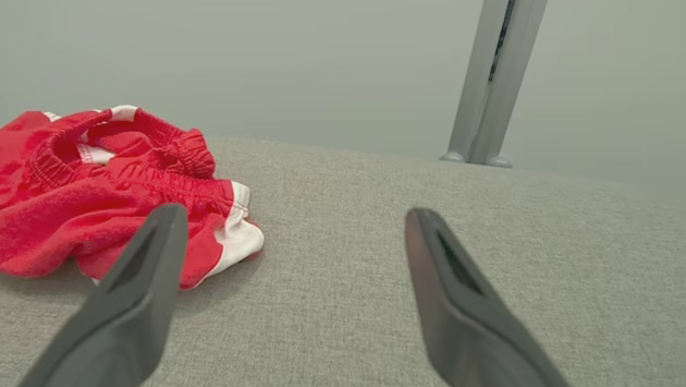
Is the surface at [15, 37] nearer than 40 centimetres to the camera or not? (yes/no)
no

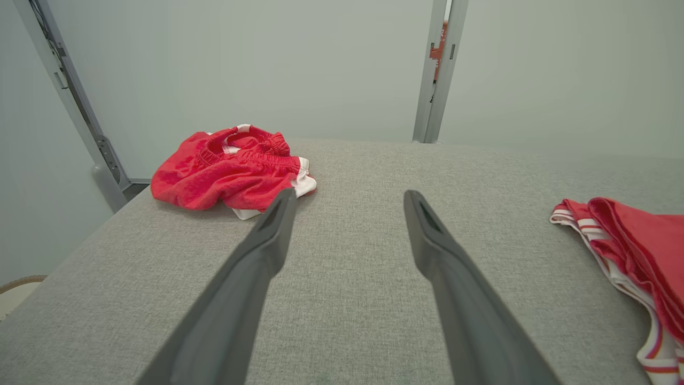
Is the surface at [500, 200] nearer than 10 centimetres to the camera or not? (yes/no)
no

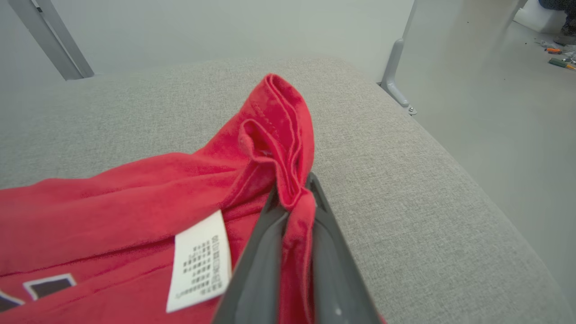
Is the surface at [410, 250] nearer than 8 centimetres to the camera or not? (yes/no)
no

